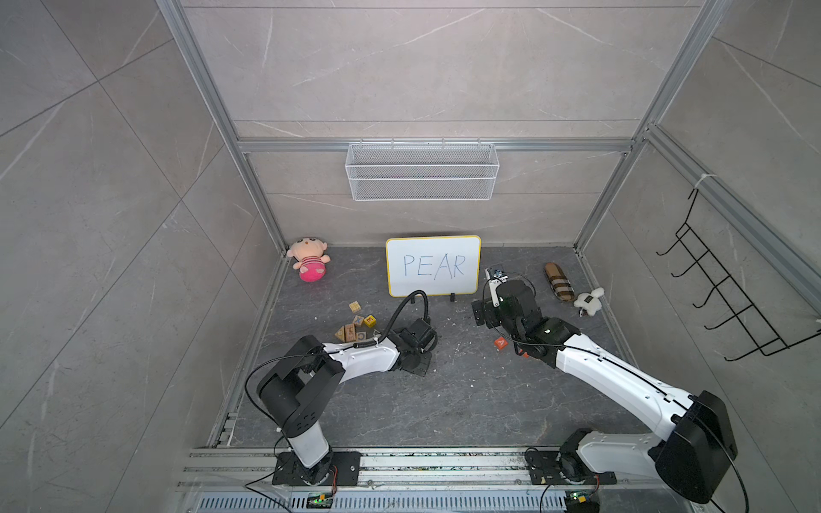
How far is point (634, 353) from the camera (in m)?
1.00
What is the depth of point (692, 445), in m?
0.39
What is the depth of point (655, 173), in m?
0.88
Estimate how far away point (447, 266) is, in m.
1.02
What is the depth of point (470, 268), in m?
1.02
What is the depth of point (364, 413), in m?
0.84
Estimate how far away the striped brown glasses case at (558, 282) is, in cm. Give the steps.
Actual size: about 16.7 cm
Edge pixels: (546, 262), (570, 302)
Apparent size = sqrt((570 - 546)^2 + (302 - 262)^2) = 47 px
Focal length: about 310 px
Distance = focal length * actual size / apparent size = 310 * 16.7 / 47 = 110.1 cm
